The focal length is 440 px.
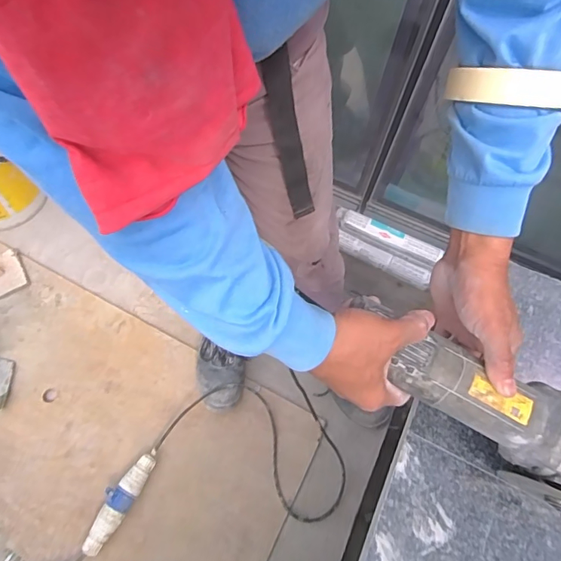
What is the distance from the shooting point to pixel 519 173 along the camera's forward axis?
0.354 metres

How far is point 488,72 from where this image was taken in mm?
335

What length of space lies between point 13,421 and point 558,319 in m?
1.102

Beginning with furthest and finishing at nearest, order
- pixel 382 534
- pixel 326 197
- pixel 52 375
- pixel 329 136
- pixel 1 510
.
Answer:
pixel 52 375
pixel 1 510
pixel 326 197
pixel 329 136
pixel 382 534

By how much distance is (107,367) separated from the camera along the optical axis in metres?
1.091

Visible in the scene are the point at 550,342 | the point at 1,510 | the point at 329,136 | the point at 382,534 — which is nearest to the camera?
the point at 382,534

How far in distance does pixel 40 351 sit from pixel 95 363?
0.479 ft

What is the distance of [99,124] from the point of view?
8.15 inches

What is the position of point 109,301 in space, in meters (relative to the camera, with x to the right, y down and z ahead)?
(-0.455, 0.054, 1.163)

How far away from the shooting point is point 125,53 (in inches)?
7.01

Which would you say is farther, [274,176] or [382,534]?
[274,176]

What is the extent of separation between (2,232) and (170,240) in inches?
46.65

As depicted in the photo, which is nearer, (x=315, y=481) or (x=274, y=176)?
(x=274, y=176)

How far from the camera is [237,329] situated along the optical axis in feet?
1.048

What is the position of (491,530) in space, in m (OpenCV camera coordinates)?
(0.199, 0.236, 0.435)

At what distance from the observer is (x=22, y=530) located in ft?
3.031

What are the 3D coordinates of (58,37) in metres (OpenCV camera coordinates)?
(-0.086, -0.094, 0.164)

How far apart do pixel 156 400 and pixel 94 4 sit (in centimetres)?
100.7

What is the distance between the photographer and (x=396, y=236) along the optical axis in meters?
0.975

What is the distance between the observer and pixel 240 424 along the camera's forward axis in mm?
1052

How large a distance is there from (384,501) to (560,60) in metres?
0.405

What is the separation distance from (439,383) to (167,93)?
30.5 cm

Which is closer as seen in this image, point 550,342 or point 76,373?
point 550,342
